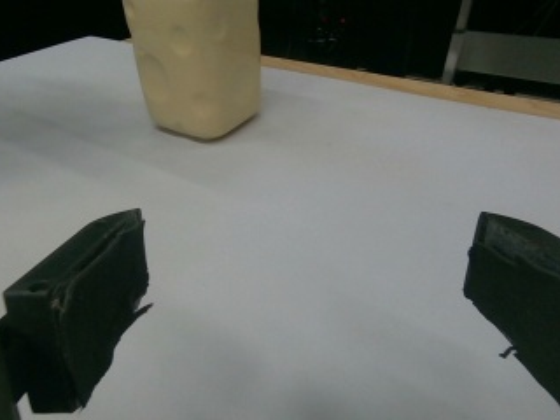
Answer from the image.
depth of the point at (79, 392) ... 6 centimeters
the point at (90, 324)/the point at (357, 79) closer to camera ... the point at (90, 324)
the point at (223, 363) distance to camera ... 16 centimeters
